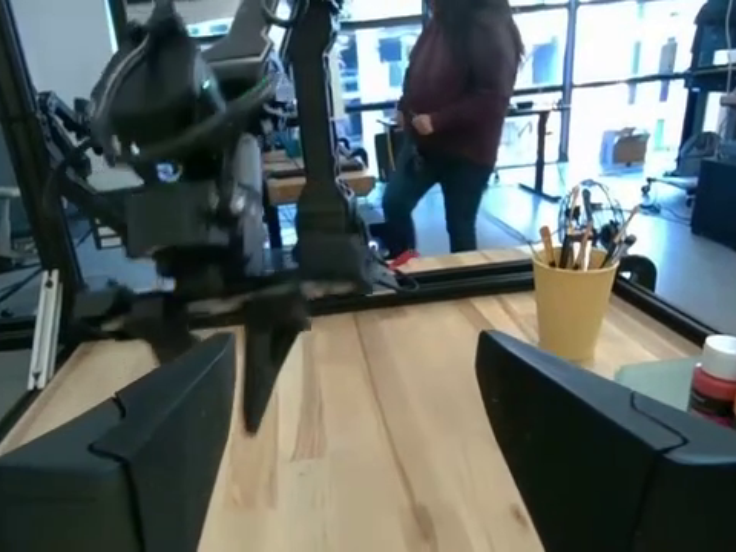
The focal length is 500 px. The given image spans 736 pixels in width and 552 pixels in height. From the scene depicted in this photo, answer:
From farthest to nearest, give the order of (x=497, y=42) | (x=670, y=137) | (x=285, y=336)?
(x=670, y=137) > (x=497, y=42) > (x=285, y=336)

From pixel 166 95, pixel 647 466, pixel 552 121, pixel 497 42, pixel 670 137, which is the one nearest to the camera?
pixel 647 466

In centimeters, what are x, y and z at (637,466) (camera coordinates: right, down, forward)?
(3.4, 2.4, 6.7)

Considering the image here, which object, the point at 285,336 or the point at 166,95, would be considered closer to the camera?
the point at 166,95

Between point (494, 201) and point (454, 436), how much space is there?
4.073 m

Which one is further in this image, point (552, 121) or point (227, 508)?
point (552, 121)

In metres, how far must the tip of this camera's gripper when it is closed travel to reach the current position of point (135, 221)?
0.198

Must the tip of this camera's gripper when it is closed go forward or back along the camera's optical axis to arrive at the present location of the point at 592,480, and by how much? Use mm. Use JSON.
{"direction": "back", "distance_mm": 35}

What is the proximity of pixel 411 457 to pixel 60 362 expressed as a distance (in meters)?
0.463

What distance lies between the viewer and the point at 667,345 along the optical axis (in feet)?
1.855

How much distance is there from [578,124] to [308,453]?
4.801 metres

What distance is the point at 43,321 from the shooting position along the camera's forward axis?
0.576 metres

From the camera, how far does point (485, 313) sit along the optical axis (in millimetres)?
668

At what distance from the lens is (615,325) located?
0.612m

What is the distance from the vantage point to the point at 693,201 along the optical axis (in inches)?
130.08

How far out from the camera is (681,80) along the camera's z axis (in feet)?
12.927

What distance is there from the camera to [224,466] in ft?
1.364

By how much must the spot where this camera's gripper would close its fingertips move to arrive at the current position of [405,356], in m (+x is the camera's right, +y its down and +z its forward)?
(0.041, 0.074, 0.466)

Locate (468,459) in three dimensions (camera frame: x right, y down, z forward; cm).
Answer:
(8.1, 14.9, 41.7)

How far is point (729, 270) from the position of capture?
2781 mm

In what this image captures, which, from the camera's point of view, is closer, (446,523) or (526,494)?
(526,494)

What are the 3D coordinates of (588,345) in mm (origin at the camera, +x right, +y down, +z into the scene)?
(229, 73, 547)

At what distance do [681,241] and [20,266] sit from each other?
4226mm

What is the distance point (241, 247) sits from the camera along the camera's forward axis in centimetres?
28.1

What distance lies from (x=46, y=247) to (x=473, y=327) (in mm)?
543

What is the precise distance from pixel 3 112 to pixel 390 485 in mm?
579

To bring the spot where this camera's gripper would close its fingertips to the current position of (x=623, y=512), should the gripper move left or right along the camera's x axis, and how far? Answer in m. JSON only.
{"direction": "right", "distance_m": 0.034}
